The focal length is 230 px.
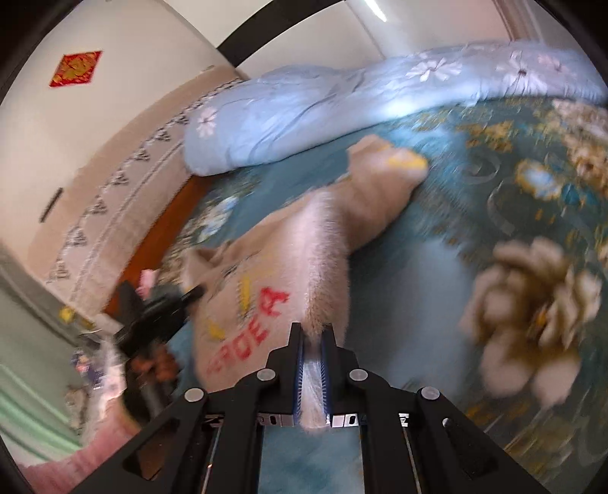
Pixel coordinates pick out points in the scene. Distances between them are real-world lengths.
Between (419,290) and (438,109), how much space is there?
1.536 feet

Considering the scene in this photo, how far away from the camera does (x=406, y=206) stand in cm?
29.6

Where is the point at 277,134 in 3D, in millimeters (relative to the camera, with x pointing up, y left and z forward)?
(436, 102, 672)

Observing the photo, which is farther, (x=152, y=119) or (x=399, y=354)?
(x=152, y=119)

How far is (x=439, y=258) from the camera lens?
225mm

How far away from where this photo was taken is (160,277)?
77.9 centimetres

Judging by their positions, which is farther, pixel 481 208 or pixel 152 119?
pixel 152 119

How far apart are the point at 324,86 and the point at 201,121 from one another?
554 millimetres

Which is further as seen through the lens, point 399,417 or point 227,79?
point 227,79

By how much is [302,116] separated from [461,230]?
2.085ft

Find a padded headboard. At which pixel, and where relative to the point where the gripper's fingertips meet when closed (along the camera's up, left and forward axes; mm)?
(110, 212), offset (268, 828, 567)

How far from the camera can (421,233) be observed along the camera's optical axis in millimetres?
259

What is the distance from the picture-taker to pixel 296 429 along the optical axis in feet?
0.68

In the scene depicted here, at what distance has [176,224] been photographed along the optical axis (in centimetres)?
95.0

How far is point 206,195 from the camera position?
3.297 ft

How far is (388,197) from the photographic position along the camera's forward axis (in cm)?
28.4

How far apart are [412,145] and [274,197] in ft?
1.14

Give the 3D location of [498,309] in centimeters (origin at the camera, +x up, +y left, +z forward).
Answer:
(-3.8, -17.1, 15.7)

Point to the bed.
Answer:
[532, 190]
